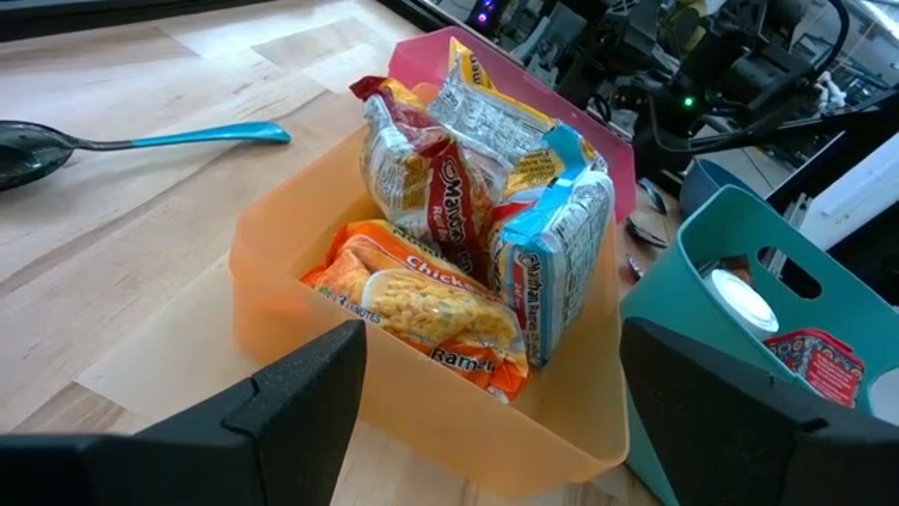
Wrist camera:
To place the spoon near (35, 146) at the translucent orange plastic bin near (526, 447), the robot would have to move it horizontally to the right in the image.
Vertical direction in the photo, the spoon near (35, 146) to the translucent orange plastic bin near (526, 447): down.
